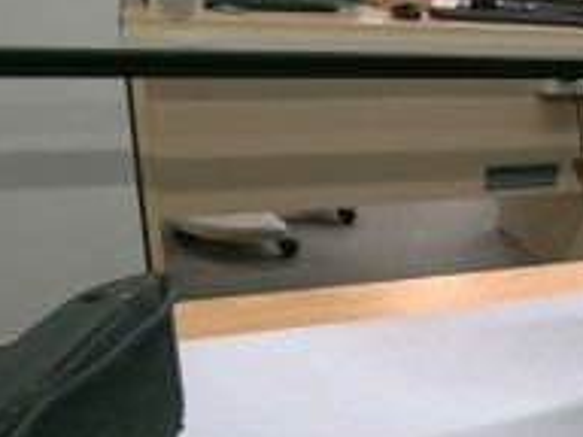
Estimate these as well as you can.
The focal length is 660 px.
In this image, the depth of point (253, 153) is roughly 148.0 centimeters.
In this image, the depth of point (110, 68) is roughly 107.5 centimeters.
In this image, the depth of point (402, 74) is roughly 113.9 centimeters.
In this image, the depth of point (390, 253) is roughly 203.8 centimeters.
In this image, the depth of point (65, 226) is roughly 144.4 centimeters.
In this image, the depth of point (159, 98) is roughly 140.0 centimeters.
